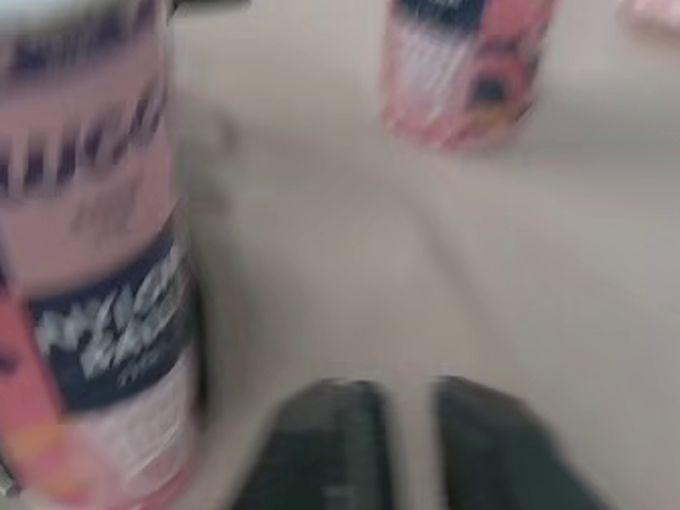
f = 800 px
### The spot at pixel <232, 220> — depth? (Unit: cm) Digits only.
27

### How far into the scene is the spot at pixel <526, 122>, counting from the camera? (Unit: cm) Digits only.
31

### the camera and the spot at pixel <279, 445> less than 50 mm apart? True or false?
false

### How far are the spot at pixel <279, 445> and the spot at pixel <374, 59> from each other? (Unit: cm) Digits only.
28

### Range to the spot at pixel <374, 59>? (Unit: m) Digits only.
0.34

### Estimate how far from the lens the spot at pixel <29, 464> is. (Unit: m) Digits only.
0.17

